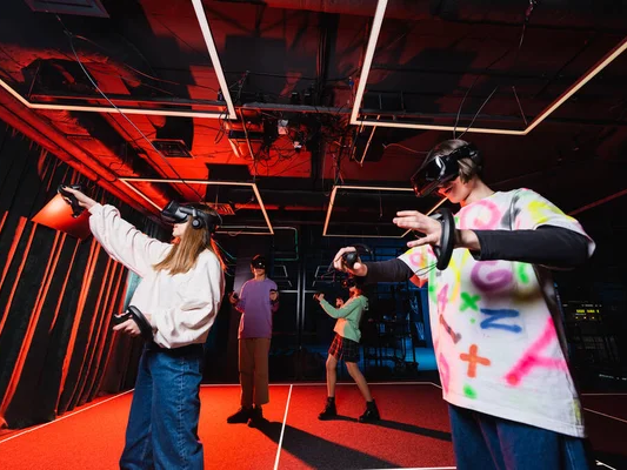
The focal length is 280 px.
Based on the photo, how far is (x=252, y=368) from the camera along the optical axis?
3309 millimetres

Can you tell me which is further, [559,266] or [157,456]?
[157,456]

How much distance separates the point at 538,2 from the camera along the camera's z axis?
1943 millimetres

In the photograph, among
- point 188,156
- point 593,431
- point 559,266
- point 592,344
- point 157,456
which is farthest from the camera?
point 592,344

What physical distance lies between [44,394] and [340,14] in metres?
5.25

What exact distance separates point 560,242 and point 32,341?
15.8 feet

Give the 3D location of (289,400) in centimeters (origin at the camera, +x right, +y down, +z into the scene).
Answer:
(-34, 245, 418)

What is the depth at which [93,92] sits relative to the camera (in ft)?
9.06

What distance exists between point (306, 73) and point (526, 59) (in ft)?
7.73

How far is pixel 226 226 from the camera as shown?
19.3 feet

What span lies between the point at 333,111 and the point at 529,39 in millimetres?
2017

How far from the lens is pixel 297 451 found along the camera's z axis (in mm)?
2405

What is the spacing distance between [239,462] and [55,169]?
13.1 ft

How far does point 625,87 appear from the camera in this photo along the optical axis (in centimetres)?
307

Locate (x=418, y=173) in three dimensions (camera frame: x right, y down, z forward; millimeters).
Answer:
(421, -247, 1105)

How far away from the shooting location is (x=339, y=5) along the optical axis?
2068 mm

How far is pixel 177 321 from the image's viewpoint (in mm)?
1382

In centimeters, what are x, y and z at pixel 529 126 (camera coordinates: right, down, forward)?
(210, -105, 262)

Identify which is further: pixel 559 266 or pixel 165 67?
pixel 165 67

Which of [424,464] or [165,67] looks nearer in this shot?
[424,464]

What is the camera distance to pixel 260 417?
10.3 feet

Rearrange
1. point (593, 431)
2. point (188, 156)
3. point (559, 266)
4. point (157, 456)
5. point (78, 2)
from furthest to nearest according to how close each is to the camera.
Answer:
point (188, 156)
point (593, 431)
point (78, 2)
point (157, 456)
point (559, 266)

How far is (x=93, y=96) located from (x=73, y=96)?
146 millimetres
